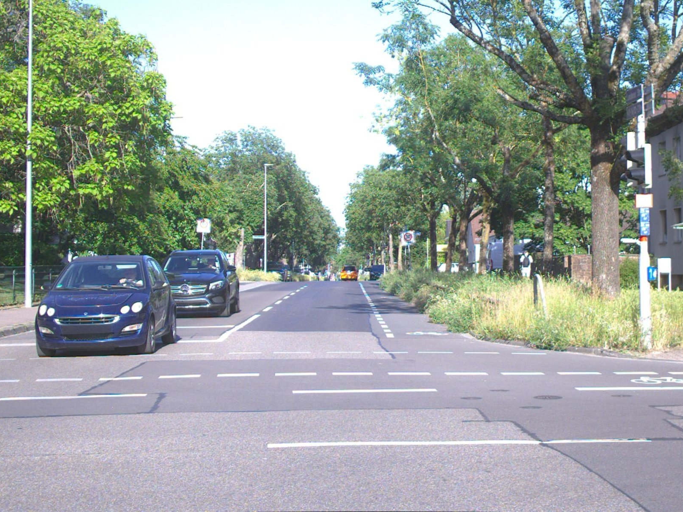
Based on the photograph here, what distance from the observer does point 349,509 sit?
8482mm

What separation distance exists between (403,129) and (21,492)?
177ft

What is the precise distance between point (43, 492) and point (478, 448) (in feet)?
11.3

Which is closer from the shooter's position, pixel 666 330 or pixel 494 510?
pixel 494 510

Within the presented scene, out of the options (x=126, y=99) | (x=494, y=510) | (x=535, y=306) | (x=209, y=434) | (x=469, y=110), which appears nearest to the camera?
(x=494, y=510)

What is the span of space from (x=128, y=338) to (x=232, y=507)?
12.9 metres

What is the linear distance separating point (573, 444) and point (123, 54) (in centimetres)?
3136

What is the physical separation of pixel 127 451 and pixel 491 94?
35.0 m

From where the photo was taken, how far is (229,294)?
34164 mm

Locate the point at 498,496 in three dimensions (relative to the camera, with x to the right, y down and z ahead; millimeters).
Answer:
(972, 1473, 9015)

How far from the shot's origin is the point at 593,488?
30.2 ft

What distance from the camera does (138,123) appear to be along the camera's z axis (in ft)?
150

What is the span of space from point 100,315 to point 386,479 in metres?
12.1

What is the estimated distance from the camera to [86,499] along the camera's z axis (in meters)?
8.81

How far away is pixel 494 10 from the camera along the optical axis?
29.6 m

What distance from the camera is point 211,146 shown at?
2861 inches

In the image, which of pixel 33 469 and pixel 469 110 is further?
pixel 469 110

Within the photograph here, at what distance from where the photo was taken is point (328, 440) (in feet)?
37.8

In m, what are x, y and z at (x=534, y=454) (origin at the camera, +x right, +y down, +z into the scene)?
(1.41, 1.44, 10.69)

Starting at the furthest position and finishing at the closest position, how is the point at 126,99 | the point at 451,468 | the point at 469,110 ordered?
the point at 469,110 → the point at 126,99 → the point at 451,468

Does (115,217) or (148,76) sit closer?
(148,76)

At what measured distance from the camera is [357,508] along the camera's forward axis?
8.48m

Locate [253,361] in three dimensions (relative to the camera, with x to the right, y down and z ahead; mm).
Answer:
(-1147, 1371, 19126)
